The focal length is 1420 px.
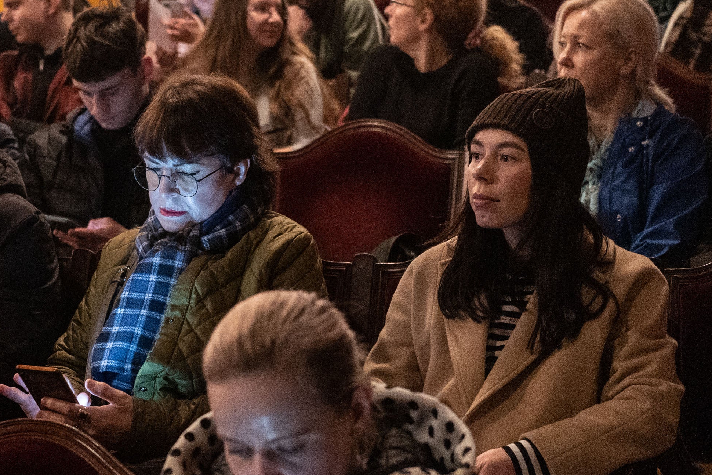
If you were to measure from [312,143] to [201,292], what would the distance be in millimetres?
1268

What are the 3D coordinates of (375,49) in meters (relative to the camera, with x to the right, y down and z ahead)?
(0.05, -0.55, 4.20)

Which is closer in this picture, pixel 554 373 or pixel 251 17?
pixel 554 373

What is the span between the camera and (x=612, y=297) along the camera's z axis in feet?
7.27

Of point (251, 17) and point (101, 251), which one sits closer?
point (101, 251)

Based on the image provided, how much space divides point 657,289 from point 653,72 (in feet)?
3.22

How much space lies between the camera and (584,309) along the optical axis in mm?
2200

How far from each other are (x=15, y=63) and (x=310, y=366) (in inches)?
120

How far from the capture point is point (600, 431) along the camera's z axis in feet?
6.97

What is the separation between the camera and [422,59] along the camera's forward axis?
4100 millimetres

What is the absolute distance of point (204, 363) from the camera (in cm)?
154

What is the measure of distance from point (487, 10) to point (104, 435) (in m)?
3.09

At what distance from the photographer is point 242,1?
411 cm

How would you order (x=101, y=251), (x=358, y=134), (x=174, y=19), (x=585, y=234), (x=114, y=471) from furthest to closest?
(x=174, y=19) → (x=358, y=134) → (x=101, y=251) → (x=585, y=234) → (x=114, y=471)

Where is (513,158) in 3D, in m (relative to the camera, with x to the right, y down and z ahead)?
(0.25, -0.12, 2.27)

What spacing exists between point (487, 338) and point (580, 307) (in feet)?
0.50

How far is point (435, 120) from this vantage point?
403 cm

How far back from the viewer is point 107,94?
3252 mm

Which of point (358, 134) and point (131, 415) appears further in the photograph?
point (358, 134)

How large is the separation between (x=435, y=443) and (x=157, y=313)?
3.15 ft

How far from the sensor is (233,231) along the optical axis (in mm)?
2470

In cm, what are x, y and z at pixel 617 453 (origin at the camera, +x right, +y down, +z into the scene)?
(38, 32, 213)

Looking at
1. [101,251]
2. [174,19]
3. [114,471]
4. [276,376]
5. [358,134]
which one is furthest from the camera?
[174,19]
